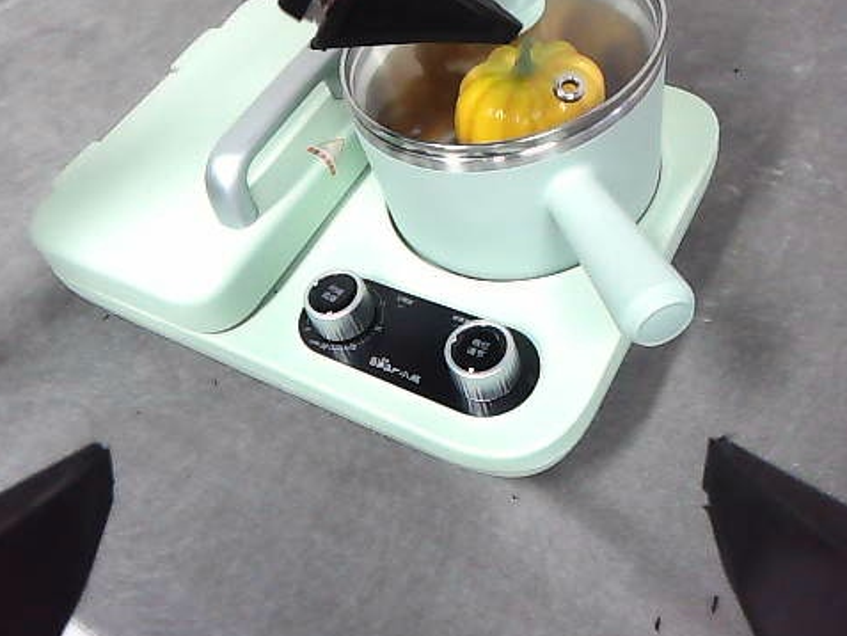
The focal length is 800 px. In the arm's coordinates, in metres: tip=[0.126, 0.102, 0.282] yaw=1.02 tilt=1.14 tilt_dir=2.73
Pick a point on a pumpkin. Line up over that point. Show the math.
Pumpkin: at (519, 93)
Spot straight below the gripper: below the picture
Gap right in the picture ≈ 0.018 m
Gap up in the picture ≈ 0.290 m
Picture right, in the arm's axes = (cos(yaw), sin(yaw)) = (cos(1.02), sin(1.02)) = (0.523, 0.852)
Picture up, in the arm's axes = (-sin(yaw), cos(yaw)) = (-0.852, 0.523)
Move = gap right × picture right + gap up × picture up = 0.018 × (0.523, 0.852) + 0.290 × (-0.852, 0.523) = (-0.238, 0.167) m
Target = tip + move = (0.126, 0.102) + (-0.238, 0.167) = (-0.112, 0.269) m
Length of the move = √((-0.238)² + 0.167²) = 0.291 m
Lined up already (within 0.02 m)? 0.291 ≥ 0.02, so no
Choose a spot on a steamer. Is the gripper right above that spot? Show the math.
Steamer: at (519, 206)
Spot straight below the gripper: below the picture
Gap right in the picture ≈ 0.009 m
Gap up in the picture ≈ 0.210 m
Picture right, in the arm's axes = (cos(yaw), sin(yaw)) = (cos(1.02), sin(1.02)) = (0.523, 0.852)
Picture up, in the arm's axes = (-sin(yaw), cos(yaw)) = (-0.852, 0.523)
Move = gap right × picture right + gap up × picture up = 0.009 × (0.523, 0.852) + 0.210 × (-0.852, 0.523) = (-0.174, 0.117) m
Target = tip + move = (0.126, 0.102) + (-0.174, 0.117) = (-0.048, 0.219) m
Length of the move = √((-0.174)² + 0.117²) = 0.210 m
Lined up (within 0.02 m)? 0.210 ≥ 0.02, so no
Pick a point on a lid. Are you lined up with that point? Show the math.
Lid: at (606, 6)
Spot straight below the gripper: below the picture
Gap right in the picture ≈ 0.067 m
Gap up in the picture ≈ 0.299 m
Picture right, in the arm's axes = (cos(yaw), sin(yaw)) = (cos(1.02), sin(1.02)) = (0.523, 0.852)
Picture up, in the arm's axes = (-sin(yaw), cos(yaw)) = (-0.852, 0.523)
Move = gap right × picture right + gap up × picture up = 0.067 × (0.523, 0.852) + 0.299 × (-0.852, 0.523) = (-0.220, 0.213) m
Target = tip + move = (0.126, 0.102) + (-0.220, 0.213) = (-0.094, 0.315) m
Length of the move = √((-0.220)² + 0.213²) = 0.306 m
Lined up (within 0.02 m)? 0.306 ≥ 0.02, so no
